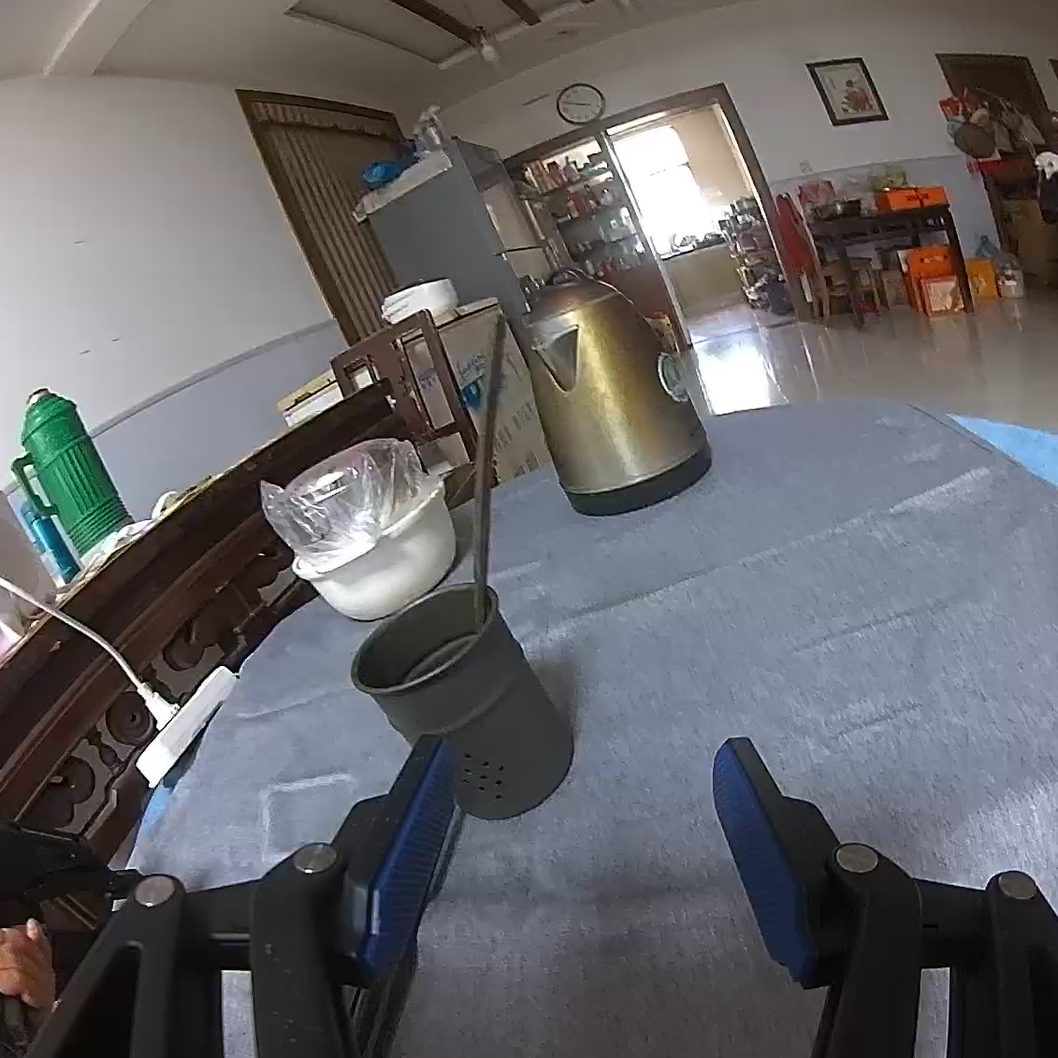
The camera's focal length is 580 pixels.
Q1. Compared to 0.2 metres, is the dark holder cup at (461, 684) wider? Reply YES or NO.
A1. NO

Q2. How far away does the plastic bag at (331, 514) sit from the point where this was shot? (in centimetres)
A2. Approx. 49.7 centimetres

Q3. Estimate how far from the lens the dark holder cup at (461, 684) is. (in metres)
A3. Approx. 0.242 metres

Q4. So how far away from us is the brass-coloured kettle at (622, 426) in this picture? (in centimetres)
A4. Approx. 50.0 centimetres

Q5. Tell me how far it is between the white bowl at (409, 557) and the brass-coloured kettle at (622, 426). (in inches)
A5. Approx. 9.2 inches

